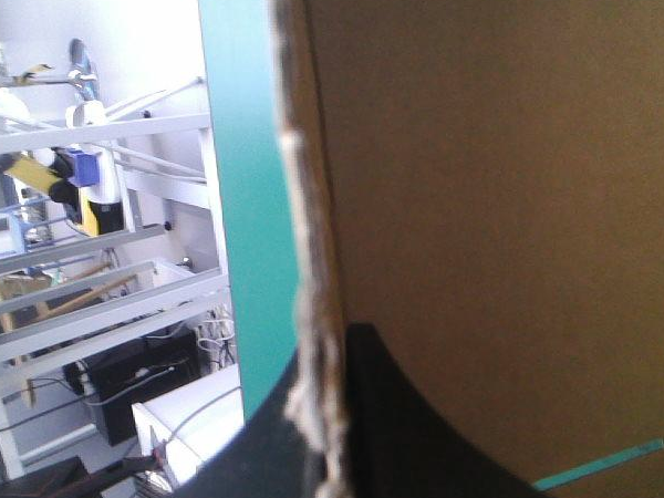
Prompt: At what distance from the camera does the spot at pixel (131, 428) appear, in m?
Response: About 2.812 m

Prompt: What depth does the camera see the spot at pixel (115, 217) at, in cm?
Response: About 351.7 cm

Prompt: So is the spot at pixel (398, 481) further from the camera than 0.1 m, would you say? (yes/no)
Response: No

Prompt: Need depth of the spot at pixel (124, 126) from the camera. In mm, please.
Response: About 2270 mm

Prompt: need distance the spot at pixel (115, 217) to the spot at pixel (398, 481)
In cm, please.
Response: About 372.8 cm

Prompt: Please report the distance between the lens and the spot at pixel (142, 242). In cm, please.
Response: About 368.8 cm

